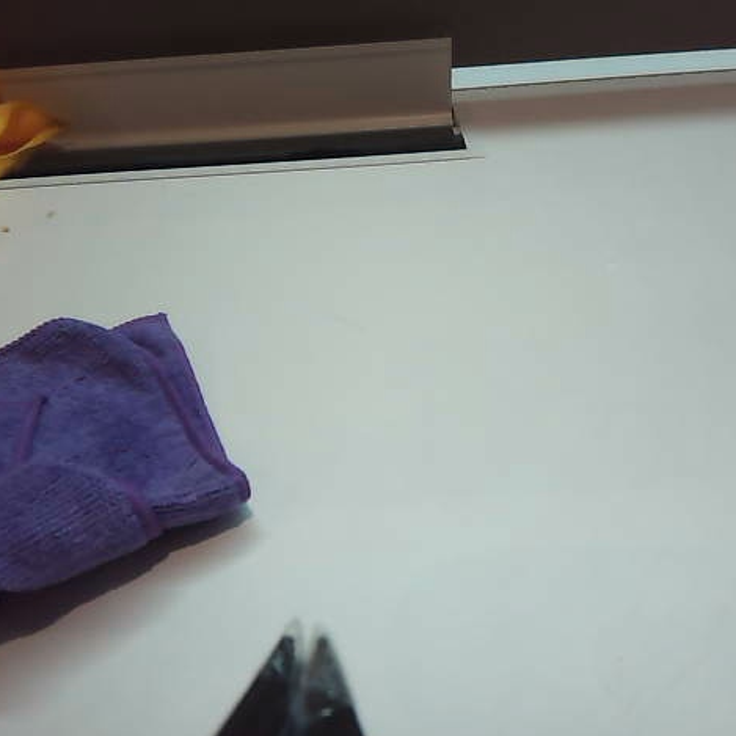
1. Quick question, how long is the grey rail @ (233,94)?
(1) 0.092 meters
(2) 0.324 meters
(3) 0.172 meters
2
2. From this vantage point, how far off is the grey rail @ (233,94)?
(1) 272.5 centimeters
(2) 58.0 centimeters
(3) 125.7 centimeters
2
